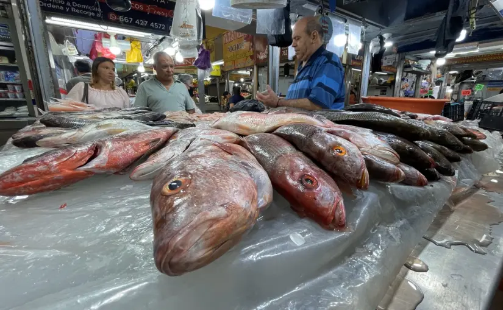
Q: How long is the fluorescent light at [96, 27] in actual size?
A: about 1.24 m
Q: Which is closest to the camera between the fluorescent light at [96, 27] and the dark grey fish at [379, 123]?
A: the dark grey fish
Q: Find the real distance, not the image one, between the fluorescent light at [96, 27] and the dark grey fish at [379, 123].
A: about 3.32 m
